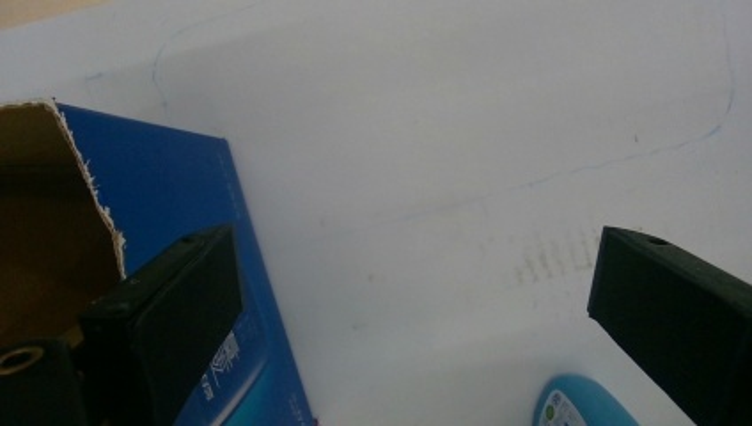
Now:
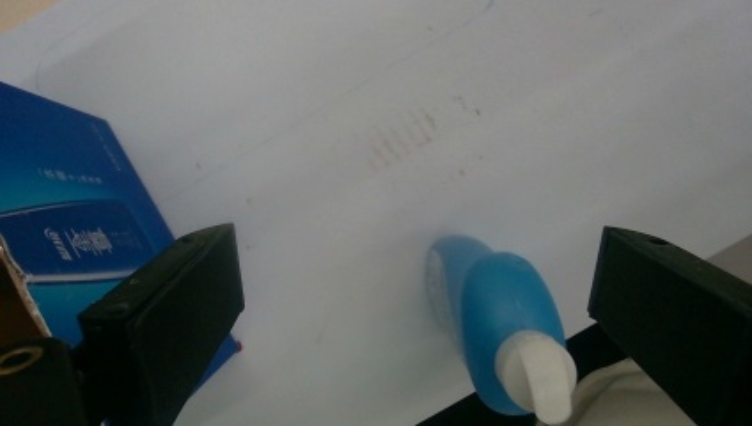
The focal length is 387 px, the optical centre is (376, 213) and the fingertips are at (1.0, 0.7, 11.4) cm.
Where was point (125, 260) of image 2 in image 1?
[247, 362]
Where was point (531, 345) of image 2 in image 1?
out of view
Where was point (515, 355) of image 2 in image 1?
out of view
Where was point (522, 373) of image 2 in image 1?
out of view
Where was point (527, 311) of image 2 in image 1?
out of view
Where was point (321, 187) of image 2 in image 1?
[454, 285]
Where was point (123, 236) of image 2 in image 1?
[245, 325]
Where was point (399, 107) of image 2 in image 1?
[569, 222]
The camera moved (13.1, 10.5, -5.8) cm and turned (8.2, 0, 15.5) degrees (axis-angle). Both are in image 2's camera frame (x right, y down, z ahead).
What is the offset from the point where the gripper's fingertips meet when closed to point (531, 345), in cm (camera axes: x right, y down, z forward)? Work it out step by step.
Match in image 1: out of view, so can't triangulate
Depth by eye: about 16.5 cm
Right of the camera = (x - centre x) * depth / focal length = (531 - 376) * 16.5 / 387 = 6.6 cm
Down from the camera = (y - centre y) * depth / focal length = (345 - 213) * 16.5 / 387 = 5.6 cm
From the fingertips = (right, down, depth) - fingertips = (6.6, 5.6, 16.5) - (1.0, 0.7, 11.4) = (5.6, 4.9, 5.1) cm
If I closed now, would that point be between the fingertips? no
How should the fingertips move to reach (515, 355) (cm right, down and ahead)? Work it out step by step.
Match in image 1: out of view, so can't triangulate
Depth by eye: about 16.4 cm
Right of the camera = (x - centre x) * depth / focal length = (515 - 376) * 16.4 / 387 = 5.9 cm
Down from the camera = (y - centre y) * depth / focal length = (355 - 213) * 16.4 / 387 = 6.0 cm
From the fingertips = (right, down, depth) - fingertips = (5.9, 6.0, 16.4) - (1.0, 0.7, 11.4) = (4.9, 5.3, 5.0) cm
If I closed now, would that point be between the fingertips? no
